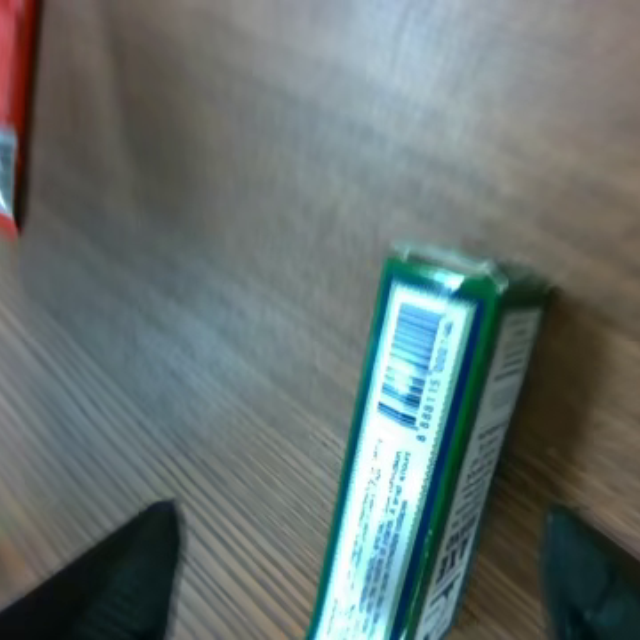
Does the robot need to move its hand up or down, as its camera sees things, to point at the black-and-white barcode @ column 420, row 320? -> Direction: up.
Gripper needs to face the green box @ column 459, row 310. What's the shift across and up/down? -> That's 1.8 centimetres to the right and 2.9 centimetres up.
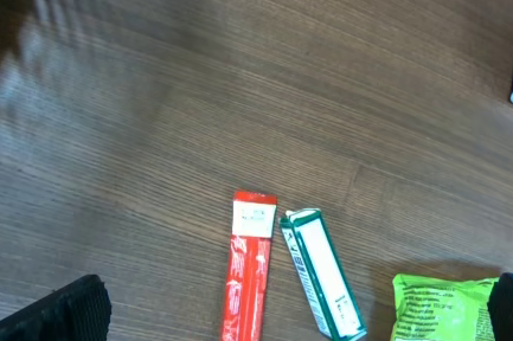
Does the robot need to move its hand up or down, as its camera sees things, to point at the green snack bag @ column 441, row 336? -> Direction: down.
